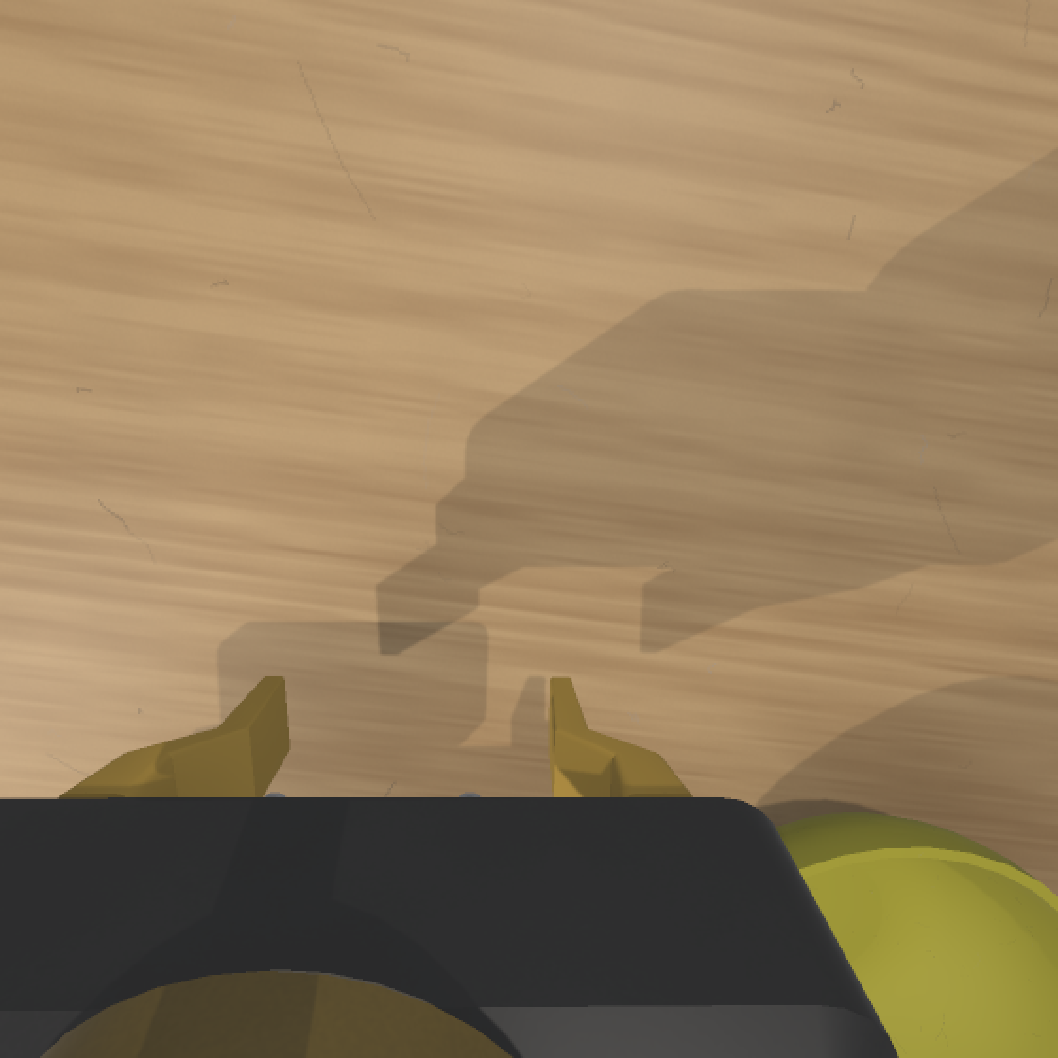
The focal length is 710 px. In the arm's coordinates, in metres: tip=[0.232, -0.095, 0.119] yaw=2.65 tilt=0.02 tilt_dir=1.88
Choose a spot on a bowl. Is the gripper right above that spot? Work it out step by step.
Bowl: pixel (936, 934)
Spot straight below the gripper: (430, 665)
Offset right in the picture ≈ 0.165 m
Offset up in the picture ≈ -0.093 m
Picture right, in the arm's axes = (cos(yaw), sin(yaw)) = (cos(2.65), sin(2.65)) = (-0.882, 0.472)
Picture up, in the arm's axes = (-sin(yaw), cos(yaw)) = (-0.472, -0.882)
Move = offset right × picture right + offset up × picture up = 0.165 × (-0.882, 0.472) + (-0.093) × (-0.472, -0.882) = (-0.102, 0.160) m
New position = tip + move = (0.232, -0.095) + (-0.102, 0.160) = (0.130, 0.065) m
Distance to move = √((-0.102)² + 0.160²) = 0.190 m
Lined up (within 0.02 m)? 0.190 ≥ 0.02, so no
